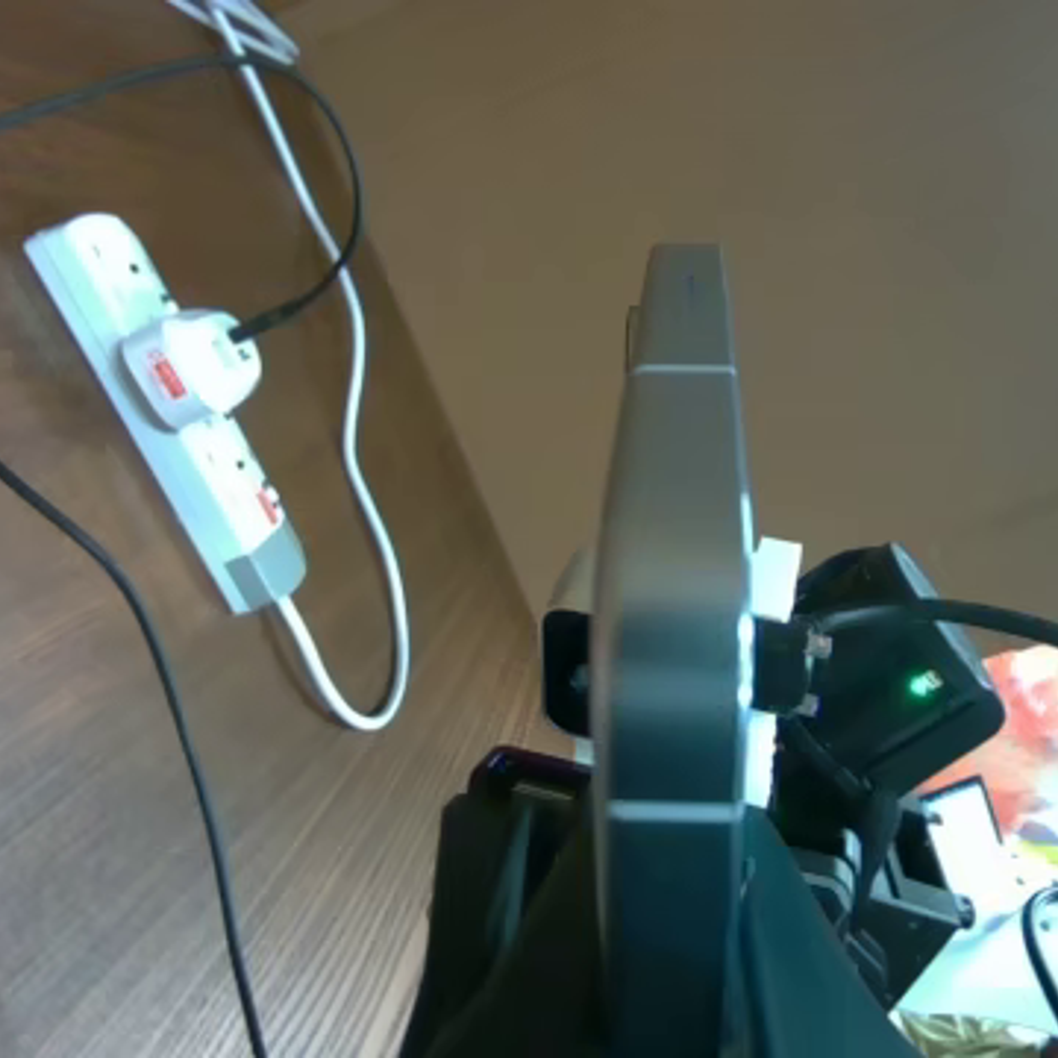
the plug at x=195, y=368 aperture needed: 5.3 centimeters
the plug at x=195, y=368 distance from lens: 43.1 centimeters
